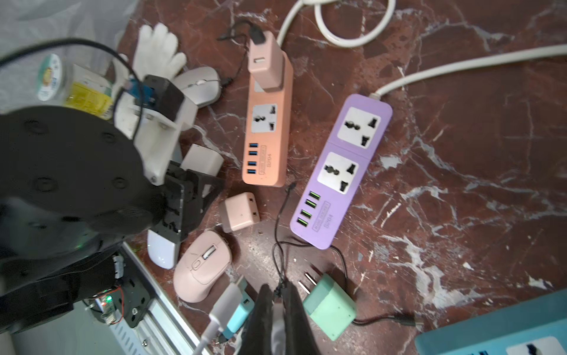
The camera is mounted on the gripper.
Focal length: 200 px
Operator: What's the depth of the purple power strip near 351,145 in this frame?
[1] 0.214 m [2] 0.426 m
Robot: [1] 0.214 m
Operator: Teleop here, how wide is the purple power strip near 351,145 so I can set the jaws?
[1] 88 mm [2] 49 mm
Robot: [2] 49 mm
